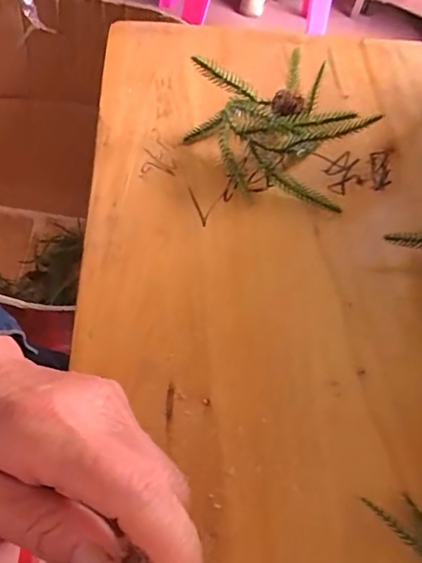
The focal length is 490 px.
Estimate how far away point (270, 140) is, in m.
0.33
